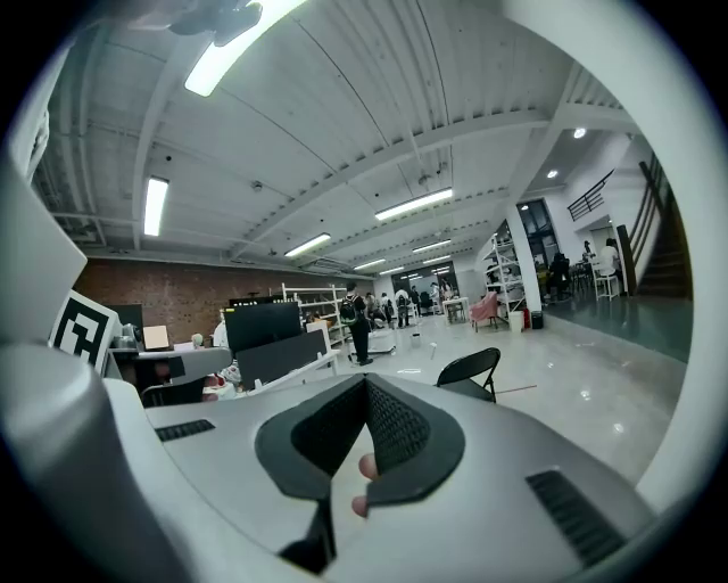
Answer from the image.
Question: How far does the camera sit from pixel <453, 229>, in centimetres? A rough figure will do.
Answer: 466 centimetres.

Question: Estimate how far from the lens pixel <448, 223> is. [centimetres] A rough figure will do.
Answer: 423 centimetres.

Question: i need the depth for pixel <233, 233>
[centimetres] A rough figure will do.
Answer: 271 centimetres.

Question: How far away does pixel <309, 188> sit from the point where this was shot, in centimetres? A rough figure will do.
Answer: 214 centimetres.

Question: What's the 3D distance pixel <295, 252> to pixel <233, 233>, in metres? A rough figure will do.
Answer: 1.26 metres.

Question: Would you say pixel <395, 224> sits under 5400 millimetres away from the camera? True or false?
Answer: True.

